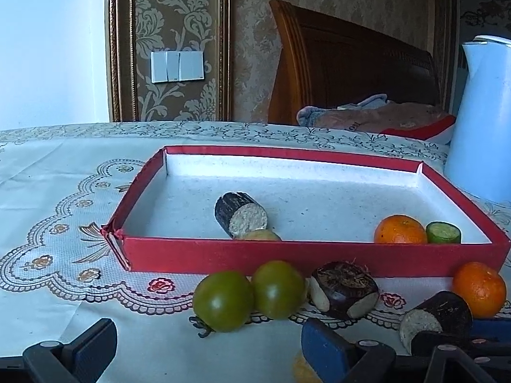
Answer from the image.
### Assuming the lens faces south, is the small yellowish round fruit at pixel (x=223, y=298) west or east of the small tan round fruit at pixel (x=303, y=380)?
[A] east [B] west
[A]

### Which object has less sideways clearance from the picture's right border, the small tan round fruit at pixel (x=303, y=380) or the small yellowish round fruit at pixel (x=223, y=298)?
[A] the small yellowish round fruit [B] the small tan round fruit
[B]

